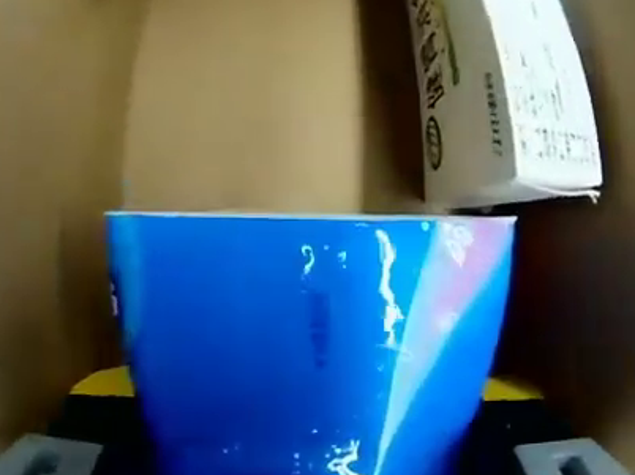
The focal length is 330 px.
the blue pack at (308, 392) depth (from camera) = 2.4 in
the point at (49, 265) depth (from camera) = 2.9 in
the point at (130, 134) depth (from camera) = 4.4 in
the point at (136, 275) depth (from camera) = 2.4 in
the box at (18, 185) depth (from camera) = 2.3 in
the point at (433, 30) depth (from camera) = 3.6 in
